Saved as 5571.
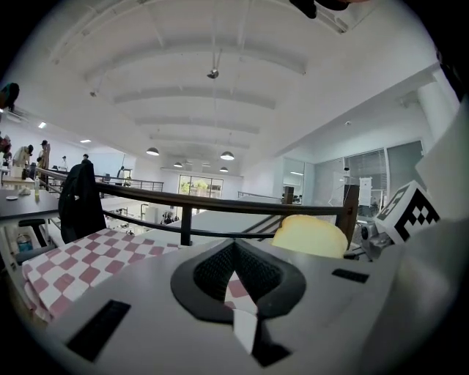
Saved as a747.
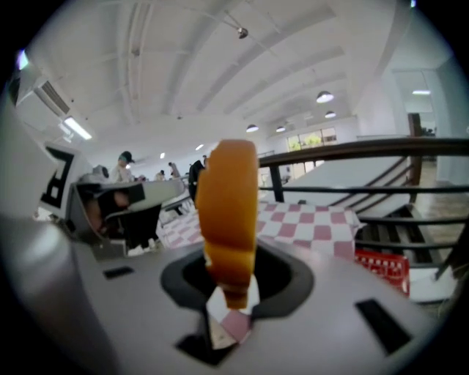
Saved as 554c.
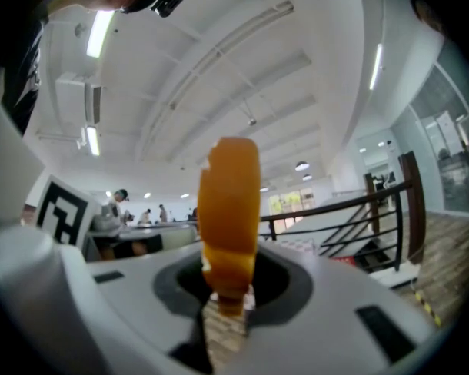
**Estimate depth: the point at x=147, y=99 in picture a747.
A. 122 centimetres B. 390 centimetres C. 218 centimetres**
C. 218 centimetres

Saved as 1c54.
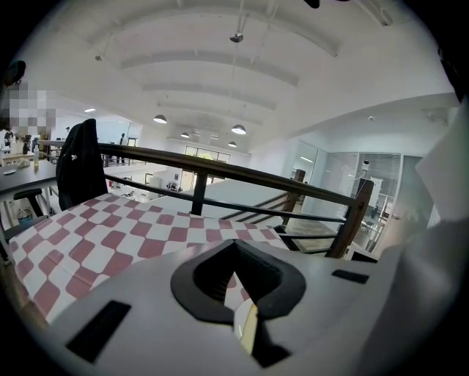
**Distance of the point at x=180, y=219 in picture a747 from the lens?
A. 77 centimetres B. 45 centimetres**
A. 77 centimetres

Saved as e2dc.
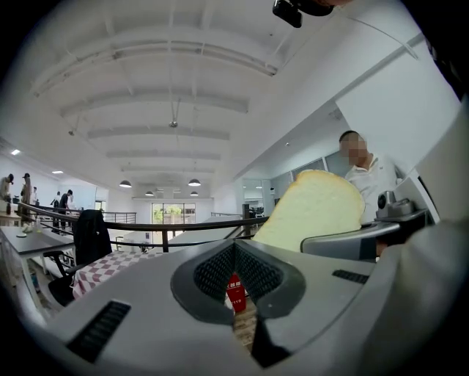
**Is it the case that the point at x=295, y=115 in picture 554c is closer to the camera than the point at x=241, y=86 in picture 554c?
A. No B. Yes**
A. No

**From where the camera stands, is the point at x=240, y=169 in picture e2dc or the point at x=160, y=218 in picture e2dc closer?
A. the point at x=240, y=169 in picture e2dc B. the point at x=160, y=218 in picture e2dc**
A. the point at x=240, y=169 in picture e2dc

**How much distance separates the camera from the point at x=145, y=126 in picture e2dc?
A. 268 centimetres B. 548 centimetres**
A. 268 centimetres

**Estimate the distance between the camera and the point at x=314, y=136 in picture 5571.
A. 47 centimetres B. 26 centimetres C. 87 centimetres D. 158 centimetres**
D. 158 centimetres

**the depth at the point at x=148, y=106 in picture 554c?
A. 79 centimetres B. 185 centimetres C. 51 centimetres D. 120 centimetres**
B. 185 centimetres

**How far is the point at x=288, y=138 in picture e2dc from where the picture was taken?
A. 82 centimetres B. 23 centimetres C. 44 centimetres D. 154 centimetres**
D. 154 centimetres

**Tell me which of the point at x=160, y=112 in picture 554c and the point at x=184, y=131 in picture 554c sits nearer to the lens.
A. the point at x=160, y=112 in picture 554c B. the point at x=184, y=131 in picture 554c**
A. the point at x=160, y=112 in picture 554c

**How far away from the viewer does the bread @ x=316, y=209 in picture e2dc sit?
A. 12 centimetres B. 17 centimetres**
A. 12 centimetres

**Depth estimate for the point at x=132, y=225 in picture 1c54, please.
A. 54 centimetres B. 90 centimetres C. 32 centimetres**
C. 32 centimetres

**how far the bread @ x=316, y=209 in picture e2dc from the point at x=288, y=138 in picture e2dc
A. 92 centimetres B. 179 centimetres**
B. 179 centimetres

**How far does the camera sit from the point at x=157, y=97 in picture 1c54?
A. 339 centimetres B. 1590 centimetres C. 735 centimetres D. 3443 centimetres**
A. 339 centimetres

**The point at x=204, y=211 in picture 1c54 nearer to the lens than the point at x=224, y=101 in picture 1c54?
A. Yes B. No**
A. Yes

